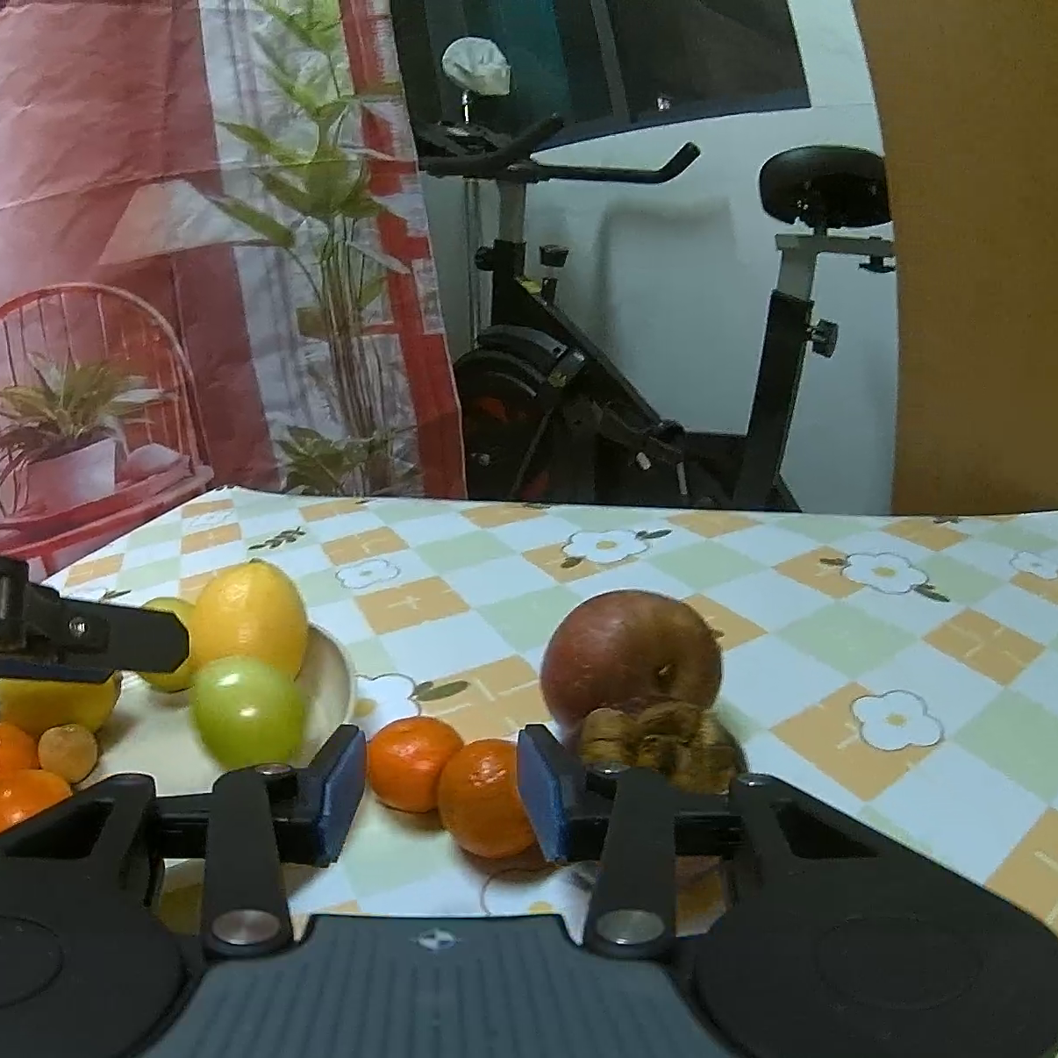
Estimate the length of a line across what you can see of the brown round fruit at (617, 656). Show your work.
True size ≈ 6.5 cm
Opposite edges: (540, 670), (716, 640)
Size in pixels = √((716 - 540)² + (670 - 640)²) = 179 px
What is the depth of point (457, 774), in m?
0.201
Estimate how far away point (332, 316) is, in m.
1.066
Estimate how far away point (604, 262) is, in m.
1.306
